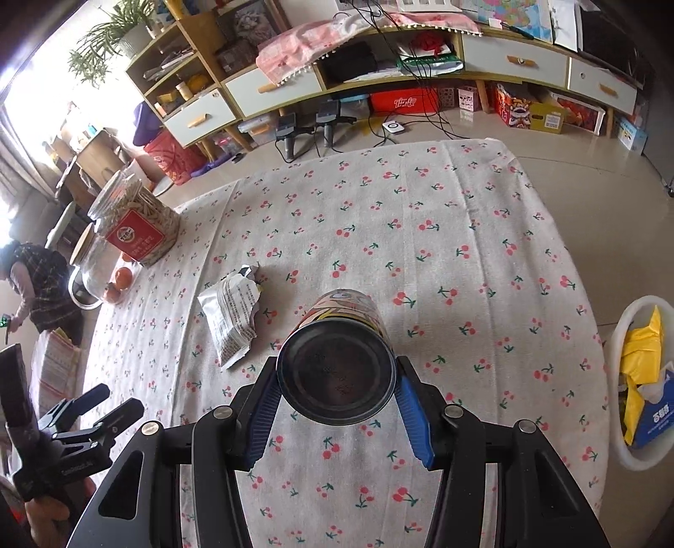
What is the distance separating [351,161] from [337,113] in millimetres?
744

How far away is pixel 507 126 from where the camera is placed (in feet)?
2.287

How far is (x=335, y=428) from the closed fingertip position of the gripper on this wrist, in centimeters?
7.6

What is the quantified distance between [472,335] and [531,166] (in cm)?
81.1

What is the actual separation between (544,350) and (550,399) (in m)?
0.039

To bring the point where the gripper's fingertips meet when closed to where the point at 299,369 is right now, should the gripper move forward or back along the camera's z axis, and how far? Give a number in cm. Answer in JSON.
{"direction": "back", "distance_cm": 2.3}

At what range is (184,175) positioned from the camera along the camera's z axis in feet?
3.846

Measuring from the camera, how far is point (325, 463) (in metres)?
0.164

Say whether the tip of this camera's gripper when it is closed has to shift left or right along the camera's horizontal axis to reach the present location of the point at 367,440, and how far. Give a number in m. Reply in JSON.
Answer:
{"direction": "right", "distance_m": 0.019}

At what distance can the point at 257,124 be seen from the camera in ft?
3.070

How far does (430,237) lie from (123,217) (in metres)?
0.391

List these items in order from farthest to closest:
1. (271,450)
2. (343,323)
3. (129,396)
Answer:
1. (129,396)
2. (271,450)
3. (343,323)

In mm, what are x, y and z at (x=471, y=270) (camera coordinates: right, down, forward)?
(109, -22, 194)

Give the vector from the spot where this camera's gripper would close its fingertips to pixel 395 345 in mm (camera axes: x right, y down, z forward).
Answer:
(42, 0, 61)

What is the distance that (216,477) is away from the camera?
0.047 metres

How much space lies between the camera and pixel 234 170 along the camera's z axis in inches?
41.58

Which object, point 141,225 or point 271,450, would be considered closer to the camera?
point 271,450

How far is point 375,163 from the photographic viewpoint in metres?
0.281

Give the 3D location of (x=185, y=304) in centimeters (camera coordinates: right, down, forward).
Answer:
(-18.4, 1.0, 27.2)

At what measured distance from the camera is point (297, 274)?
0.806ft

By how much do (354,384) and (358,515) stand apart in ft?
0.415

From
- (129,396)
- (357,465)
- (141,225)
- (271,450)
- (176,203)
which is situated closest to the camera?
(357,465)

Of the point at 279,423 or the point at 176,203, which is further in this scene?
the point at 176,203

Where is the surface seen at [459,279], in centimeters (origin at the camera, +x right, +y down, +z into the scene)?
(9.8, -1.4, 19.4)

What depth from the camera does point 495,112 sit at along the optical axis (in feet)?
2.435

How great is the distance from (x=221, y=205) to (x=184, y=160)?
1194 millimetres
